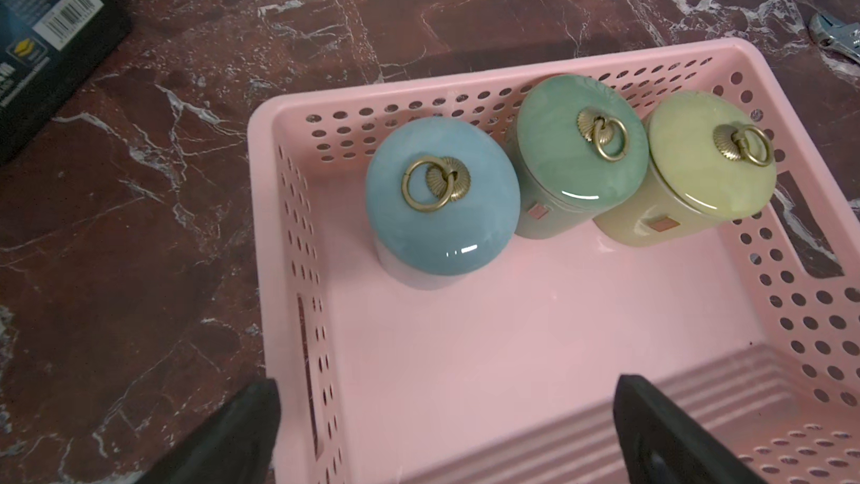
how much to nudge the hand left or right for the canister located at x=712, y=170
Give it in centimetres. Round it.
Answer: Right by 15 cm
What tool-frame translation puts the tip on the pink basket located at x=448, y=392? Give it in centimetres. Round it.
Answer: Right by 0 cm / down by 12 cm / forward by 9 cm
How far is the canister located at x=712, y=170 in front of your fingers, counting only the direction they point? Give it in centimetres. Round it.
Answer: 12 cm
